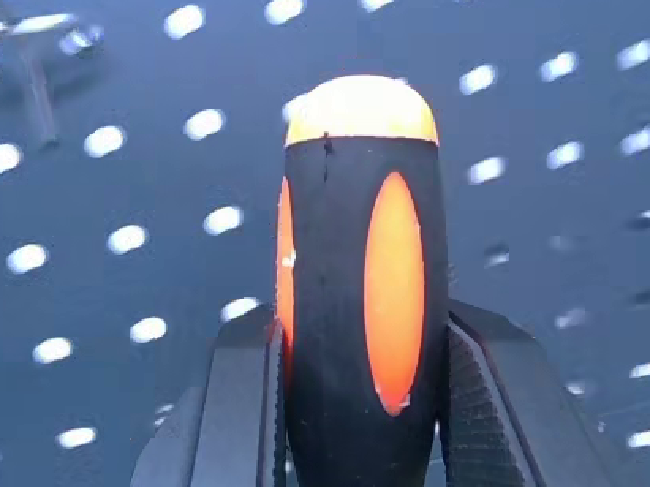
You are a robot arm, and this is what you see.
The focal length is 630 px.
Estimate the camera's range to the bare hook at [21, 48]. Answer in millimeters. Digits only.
128
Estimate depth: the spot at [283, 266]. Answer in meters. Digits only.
0.084
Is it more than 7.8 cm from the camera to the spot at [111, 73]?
Yes
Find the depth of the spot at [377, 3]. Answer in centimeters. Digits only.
13.9
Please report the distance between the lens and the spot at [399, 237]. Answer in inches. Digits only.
3.1
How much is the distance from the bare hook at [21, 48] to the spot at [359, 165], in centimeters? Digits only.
8.9
